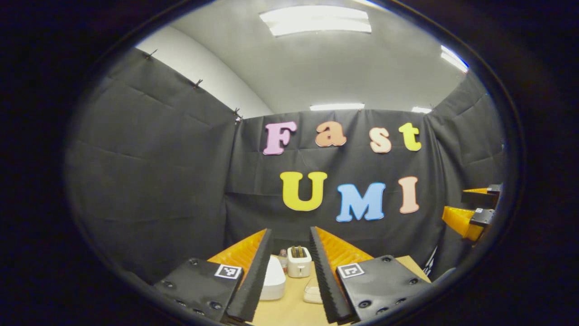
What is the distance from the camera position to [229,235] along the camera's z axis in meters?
1.166

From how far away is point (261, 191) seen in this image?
1.188 meters

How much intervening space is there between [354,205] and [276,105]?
3100mm

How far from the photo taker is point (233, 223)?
45.86 inches

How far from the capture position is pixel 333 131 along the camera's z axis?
116.4 cm

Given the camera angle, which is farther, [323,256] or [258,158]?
[258,158]

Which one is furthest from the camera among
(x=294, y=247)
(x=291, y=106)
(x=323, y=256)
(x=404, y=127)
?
(x=291, y=106)

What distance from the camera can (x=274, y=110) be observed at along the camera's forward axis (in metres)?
3.383

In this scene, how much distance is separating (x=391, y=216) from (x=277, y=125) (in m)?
1.365

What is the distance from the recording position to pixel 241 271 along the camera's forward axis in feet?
0.210

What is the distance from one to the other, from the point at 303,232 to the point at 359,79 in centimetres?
281.6

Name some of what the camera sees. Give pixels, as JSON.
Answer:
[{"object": "wooden table", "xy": [290, 310]}, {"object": "rice cooker", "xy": [273, 283]}]

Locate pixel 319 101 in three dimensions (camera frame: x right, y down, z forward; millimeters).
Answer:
(646, -1631, 2877)

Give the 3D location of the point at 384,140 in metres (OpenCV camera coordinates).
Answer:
(0.779, -0.245, 0.991)

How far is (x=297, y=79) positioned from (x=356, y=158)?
7.205ft

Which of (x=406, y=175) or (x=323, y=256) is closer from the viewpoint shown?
(x=323, y=256)

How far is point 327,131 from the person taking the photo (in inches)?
46.49

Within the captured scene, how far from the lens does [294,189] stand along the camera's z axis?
1.117 metres
